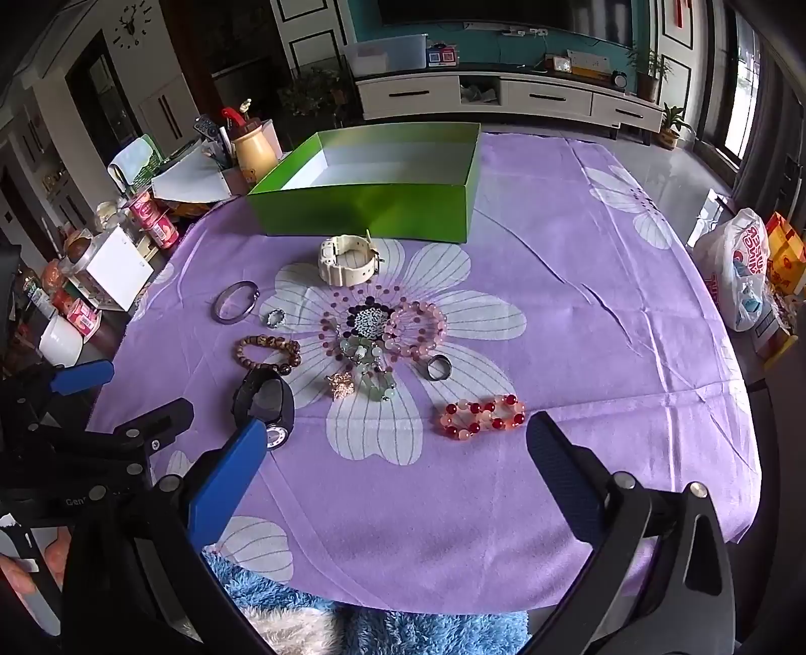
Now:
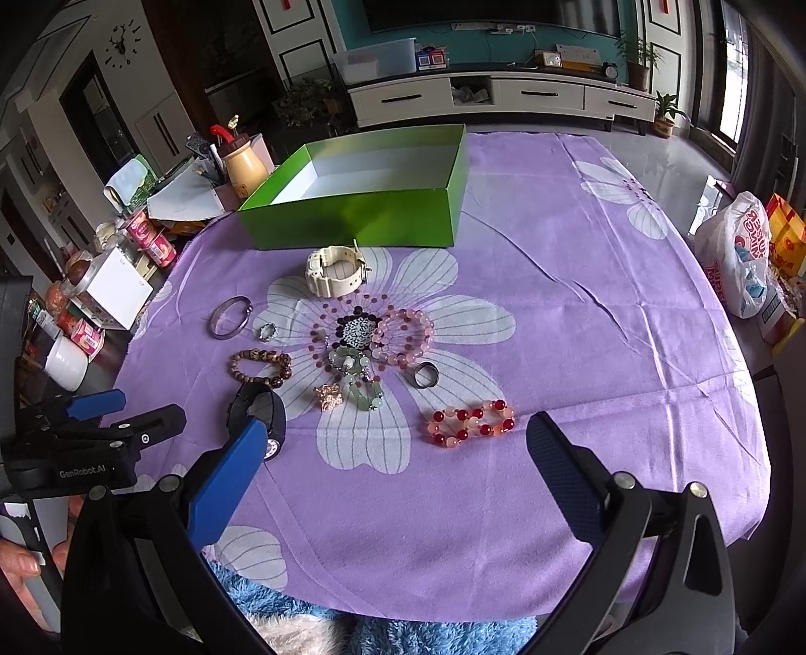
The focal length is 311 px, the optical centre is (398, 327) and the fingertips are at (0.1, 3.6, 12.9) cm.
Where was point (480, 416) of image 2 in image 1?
[492, 409]
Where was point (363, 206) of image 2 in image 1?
[377, 197]
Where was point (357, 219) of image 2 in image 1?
[370, 210]
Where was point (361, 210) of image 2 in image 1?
[374, 201]
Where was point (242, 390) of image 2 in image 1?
[249, 376]
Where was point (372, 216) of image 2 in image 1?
[385, 207]
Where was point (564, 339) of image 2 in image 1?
[571, 339]
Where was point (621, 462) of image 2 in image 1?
[622, 461]
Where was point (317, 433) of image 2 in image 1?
[326, 422]
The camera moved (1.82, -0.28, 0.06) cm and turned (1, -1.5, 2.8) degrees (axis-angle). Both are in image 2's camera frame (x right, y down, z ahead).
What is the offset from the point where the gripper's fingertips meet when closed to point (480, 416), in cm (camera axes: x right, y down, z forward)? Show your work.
Same point in image 1: (492, 409)
Lens distortion: too large to triangulate
Depth ≈ 21.5 cm
Right of the camera ≈ 5.9 cm
Down from the camera ≈ 6.5 cm
Offset = (right, down, depth) - fingertips = (5.9, 6.5, 21.5) - (0.1, 3.6, 12.9) = (5.8, 2.9, 8.6) cm
Between the fingers? no
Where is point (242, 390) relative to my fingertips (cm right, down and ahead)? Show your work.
Same point in image 1: (249, 376)
Lens distortion: too large to triangulate
Depth ≈ 25.5 cm
Right of the camera ≈ -14.3 cm
Down from the camera ≈ 5.7 cm
Offset = (right, down, depth) - fingertips = (-14.3, 5.7, 25.5) - (0.1, 3.6, 12.9) = (-14.4, 2.1, 12.6) cm
Between the fingers? no
